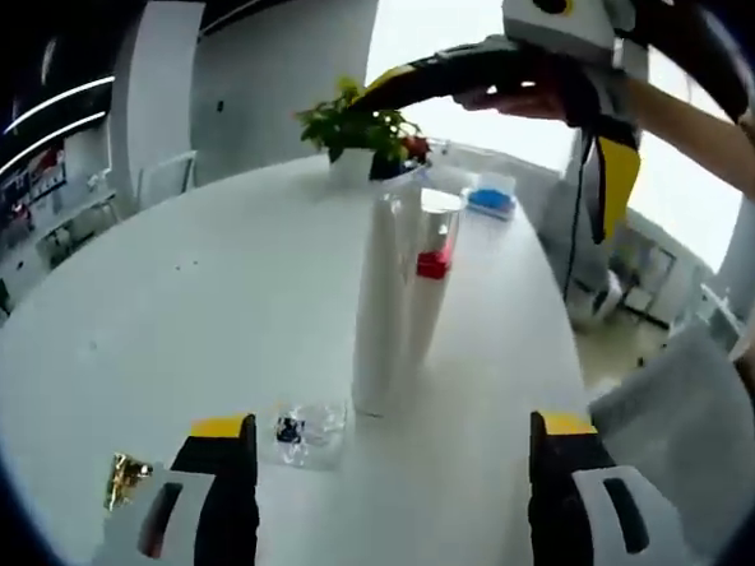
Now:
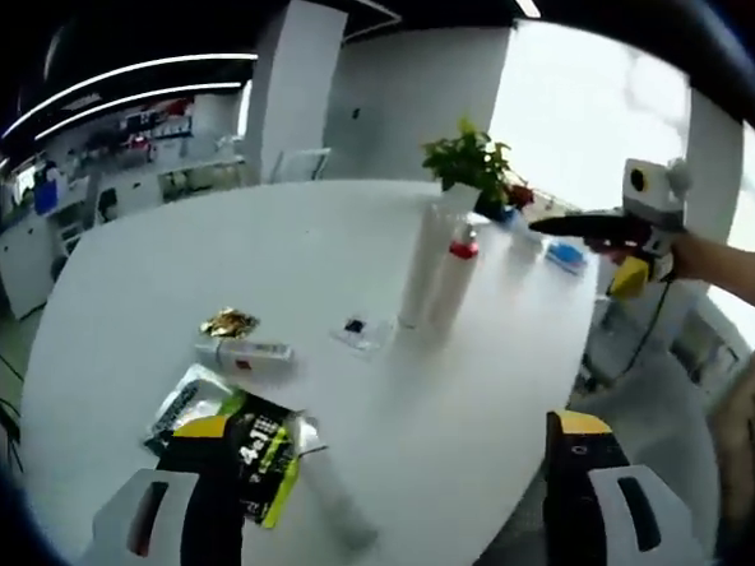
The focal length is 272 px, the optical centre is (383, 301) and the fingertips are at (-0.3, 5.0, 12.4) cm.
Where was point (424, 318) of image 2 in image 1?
[393, 394]
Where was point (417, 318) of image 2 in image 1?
[385, 398]
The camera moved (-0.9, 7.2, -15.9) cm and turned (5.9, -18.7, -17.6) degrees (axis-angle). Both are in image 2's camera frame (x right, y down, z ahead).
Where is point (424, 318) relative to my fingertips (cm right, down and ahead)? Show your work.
Match in image 1: (393, 394)
Lens distortion: small
Without the rotation = (393, 394) rotated by (-5.9, 18.7, 17.6) degrees = (450, 445)
Shift in y = 445 - 318 = 127 px
Pixels from centre = 445 - 301 = 144 px
Depth = (focal length × move down - pixels from centre × move ahead) / shift = (272 × 7.2 - 144 × (-15.9)) / 127 = (1958.4 - (-2289.6)) / 127 = 4248 / 127 = 33.4 cm
Right of the camera = (x - centre x) × depth / focal length = (424 - 383) × 33.4 / 272 = 5.0 cm
Down from the camera = (y - centre y) × depth / focal length = (318 - 301) × 33.4 / 272 = 2.1 cm
From the fingertips = (right, down, depth) - fingertips = (5.0, 2.1, 33.4) - (-0.3, 5.0, 12.4) = (5.3, -2.9, 21.0) cm
Would the fingertips close on that exact spot? no
